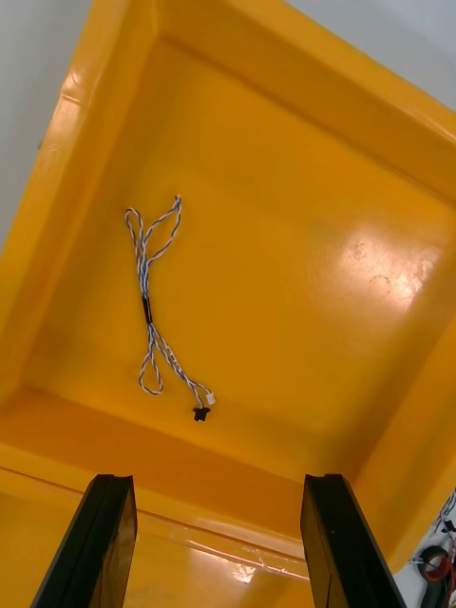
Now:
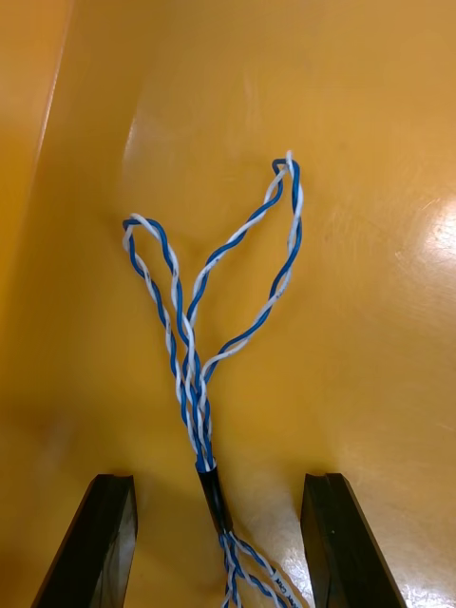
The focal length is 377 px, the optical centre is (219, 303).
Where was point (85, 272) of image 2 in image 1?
[109, 224]
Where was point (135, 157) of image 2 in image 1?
[131, 188]
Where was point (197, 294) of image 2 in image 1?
[148, 234]
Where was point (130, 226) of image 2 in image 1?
[128, 211]
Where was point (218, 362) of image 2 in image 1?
[153, 260]
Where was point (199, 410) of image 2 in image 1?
[145, 276]
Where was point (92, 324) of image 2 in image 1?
[109, 243]
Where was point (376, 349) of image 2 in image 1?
[207, 261]
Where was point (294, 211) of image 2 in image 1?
[181, 212]
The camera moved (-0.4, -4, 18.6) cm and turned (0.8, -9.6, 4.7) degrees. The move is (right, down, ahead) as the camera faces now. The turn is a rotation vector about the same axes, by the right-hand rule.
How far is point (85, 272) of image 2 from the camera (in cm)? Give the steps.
In image 1: (109, 224)
Lens distortion: small
Without the rotation = (109, 224) rotated by (-0.8, 9.6, -4.7) degrees = (169, 239)
Shift in x = 169 - 85 = 84 px
Pixels from centre = 169 - 219 = -50 px
Depth = (focal length × move right - pixels from centre × move ahead) / shift = (377 × (-0.4) - (-50) × 18.6) / 84 = (-150.8 - (-930)) / 84 = 779.2 / 84 = 9.3 cm
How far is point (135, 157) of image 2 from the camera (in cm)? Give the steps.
In image 1: (131, 188)
Lens distortion: small
Without the rotation = (131, 188) rotated by (-0.8, 9.6, -4.7) degrees = (187, 201)
Shift in x = 187 - 135 = 52 px
Pixels from centre = 187 - 219 = -32 px
Depth = (focal length × move right - pixels from centre × move ahead) / shift = (377 × (-0.4) - (-32) × 18.6) / 52 = (-150.8 - (-595.2)) / 52 = 444.4 / 52 = 8.5 cm
